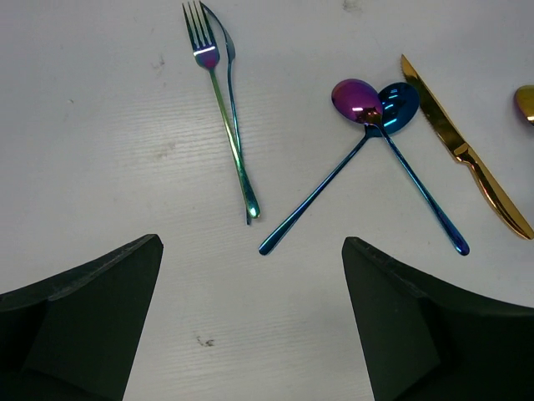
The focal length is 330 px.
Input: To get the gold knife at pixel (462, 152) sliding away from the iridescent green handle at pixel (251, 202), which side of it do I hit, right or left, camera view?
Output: left
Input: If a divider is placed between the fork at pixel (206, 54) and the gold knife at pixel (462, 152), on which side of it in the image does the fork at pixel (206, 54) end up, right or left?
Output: left
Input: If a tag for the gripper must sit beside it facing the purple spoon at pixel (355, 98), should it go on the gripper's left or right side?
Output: right
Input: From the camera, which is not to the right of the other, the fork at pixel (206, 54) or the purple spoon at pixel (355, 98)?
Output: the fork
